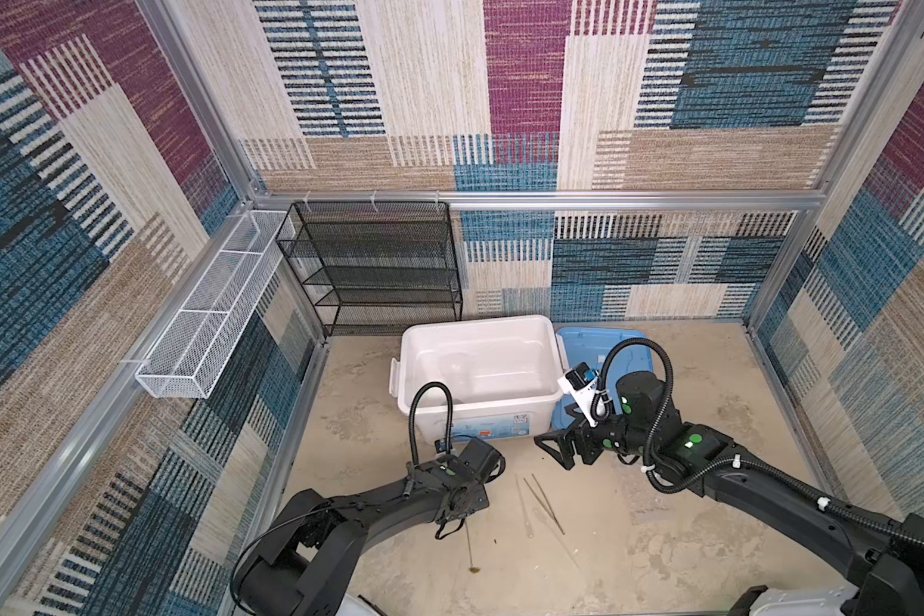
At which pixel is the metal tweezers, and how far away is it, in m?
(551, 512), 0.901 m
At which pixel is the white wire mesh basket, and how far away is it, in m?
(191, 361), 0.711 m
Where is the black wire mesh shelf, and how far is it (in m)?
(358, 262), 1.109 m
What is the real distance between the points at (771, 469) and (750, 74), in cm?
71.9
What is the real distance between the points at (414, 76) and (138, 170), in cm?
45.9
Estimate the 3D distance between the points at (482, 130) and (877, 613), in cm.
92.4
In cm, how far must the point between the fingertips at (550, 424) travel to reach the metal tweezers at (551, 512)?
22.7
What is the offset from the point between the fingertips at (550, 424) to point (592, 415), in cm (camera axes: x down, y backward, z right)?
-2.4, 9.8, 5.6
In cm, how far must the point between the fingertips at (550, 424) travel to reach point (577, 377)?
13.8
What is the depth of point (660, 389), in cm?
59.0
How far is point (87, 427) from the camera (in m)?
0.566
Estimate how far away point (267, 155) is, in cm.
89.9
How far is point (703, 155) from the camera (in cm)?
93.1
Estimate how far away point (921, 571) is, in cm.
45.8
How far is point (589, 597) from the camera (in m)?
0.803
